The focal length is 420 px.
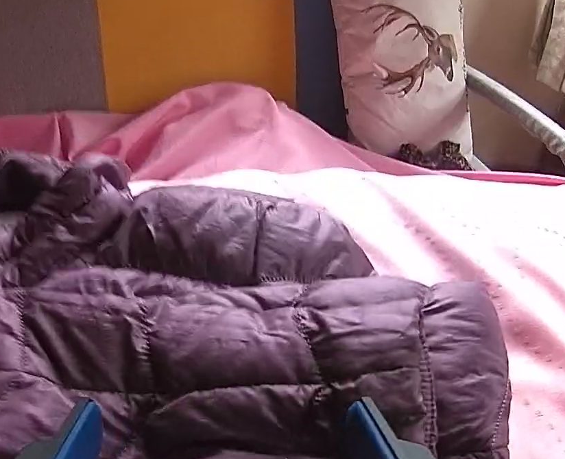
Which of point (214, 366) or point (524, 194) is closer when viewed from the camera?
point (214, 366)

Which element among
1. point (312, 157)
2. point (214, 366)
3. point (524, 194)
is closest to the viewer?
point (214, 366)

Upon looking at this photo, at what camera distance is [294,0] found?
0.772m

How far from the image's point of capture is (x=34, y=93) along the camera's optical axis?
713 mm

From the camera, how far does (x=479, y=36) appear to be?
1160mm

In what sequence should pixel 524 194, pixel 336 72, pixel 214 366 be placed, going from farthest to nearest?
1. pixel 336 72
2. pixel 524 194
3. pixel 214 366

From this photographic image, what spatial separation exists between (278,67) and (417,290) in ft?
2.445

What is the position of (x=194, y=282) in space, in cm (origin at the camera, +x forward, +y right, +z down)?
(18.2, -3.9, 2.3)

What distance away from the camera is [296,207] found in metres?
0.220

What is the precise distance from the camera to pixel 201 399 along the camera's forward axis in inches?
4.78

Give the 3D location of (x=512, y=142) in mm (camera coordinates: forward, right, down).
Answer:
(1400, 866, -352)

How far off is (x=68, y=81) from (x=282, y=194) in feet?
2.162

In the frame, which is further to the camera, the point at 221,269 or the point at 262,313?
the point at 221,269

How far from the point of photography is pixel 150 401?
125 mm

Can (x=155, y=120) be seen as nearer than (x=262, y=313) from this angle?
No

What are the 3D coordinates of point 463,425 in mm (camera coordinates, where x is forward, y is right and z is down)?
(132, 69, 67)

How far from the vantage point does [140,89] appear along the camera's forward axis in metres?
0.772

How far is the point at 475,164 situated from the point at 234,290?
0.877 metres

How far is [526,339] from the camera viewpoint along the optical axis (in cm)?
21.0

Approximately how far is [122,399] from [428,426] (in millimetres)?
106

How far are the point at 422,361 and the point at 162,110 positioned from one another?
689 millimetres

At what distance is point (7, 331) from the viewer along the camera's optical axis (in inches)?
5.01

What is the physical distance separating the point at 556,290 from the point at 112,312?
27.1 cm
